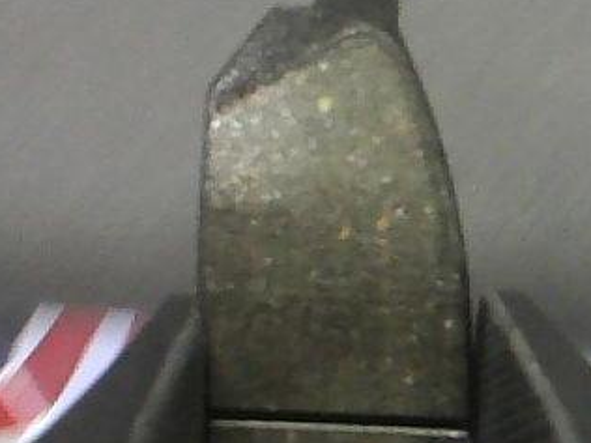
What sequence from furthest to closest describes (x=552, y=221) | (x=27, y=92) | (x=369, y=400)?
(x=27, y=92)
(x=552, y=221)
(x=369, y=400)

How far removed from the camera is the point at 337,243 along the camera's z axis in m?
0.12

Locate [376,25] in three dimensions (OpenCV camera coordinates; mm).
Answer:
(11, -25, 118)

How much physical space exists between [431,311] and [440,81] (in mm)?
276

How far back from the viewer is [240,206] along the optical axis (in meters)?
0.12

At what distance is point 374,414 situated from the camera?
0.11 m

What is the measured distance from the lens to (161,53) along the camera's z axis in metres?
0.39

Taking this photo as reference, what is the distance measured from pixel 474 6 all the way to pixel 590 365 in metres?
0.32

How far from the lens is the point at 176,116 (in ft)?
1.22

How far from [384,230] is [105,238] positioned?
10.08 inches

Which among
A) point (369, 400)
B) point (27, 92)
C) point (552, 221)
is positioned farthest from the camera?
point (27, 92)

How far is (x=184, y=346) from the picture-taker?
108mm

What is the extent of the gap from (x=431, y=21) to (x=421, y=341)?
29.8cm

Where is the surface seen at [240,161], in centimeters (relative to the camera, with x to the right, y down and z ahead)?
(-0.7, -0.7, 11.6)

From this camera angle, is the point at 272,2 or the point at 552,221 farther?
the point at 272,2

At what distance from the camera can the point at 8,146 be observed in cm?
37.0

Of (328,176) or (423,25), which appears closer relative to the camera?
(328,176)

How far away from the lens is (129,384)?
98 mm

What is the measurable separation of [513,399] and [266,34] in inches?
2.17

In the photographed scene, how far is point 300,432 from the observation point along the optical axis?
0.371 ft

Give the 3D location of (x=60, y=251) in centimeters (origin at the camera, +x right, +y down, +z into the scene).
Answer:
(-8.8, 1.1, 35.6)

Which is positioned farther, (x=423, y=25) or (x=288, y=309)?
(x=423, y=25)
